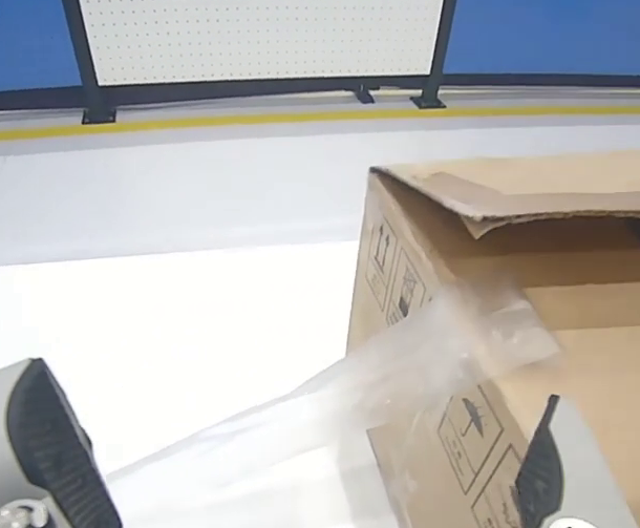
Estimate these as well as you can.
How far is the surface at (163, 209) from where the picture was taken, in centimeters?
~167.6 cm

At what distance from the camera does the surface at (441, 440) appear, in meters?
~0.209 m

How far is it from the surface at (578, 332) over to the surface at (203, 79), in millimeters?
~2281 mm

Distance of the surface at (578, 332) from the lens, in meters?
~0.195 m

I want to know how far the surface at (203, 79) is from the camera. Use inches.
~88.8 in

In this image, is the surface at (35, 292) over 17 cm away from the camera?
yep

